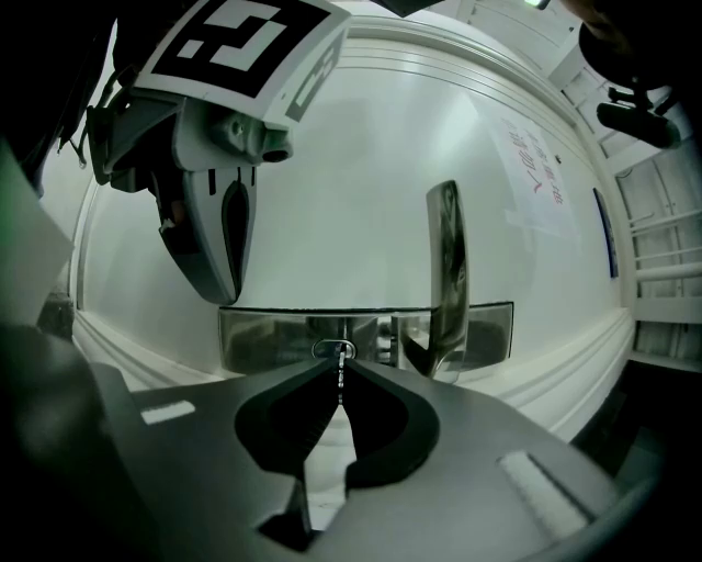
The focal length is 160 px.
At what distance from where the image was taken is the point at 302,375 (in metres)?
0.071

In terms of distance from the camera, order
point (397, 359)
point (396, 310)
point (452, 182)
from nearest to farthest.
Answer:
1. point (452, 182)
2. point (397, 359)
3. point (396, 310)

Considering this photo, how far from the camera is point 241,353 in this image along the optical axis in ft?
0.463

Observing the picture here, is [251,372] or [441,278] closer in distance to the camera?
[441,278]

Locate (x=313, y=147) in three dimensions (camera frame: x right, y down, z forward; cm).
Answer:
(-4.4, -15.6, 16.7)

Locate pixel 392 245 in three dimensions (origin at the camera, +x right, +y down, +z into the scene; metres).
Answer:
(0.041, -0.031, 0.157)

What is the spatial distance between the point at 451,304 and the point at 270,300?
15.3 centimetres

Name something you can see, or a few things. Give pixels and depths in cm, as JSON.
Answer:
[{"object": "lever handle", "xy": [444, 263], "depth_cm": 8.5}, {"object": "metal lock plate", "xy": [263, 335], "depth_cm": 14.2}, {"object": "keyhole", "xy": [332, 350], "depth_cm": 13.6}]

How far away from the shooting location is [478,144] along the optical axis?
166 mm

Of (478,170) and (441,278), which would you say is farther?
(478,170)

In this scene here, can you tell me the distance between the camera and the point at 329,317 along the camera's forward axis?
142 millimetres

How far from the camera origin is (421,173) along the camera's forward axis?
0.163 metres

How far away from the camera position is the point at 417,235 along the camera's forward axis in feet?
0.517

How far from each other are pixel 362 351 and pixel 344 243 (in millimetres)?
102

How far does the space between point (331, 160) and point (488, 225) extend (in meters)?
0.198

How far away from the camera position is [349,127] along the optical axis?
168mm

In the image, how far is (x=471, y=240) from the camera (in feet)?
0.511

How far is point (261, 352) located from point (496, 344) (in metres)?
0.244
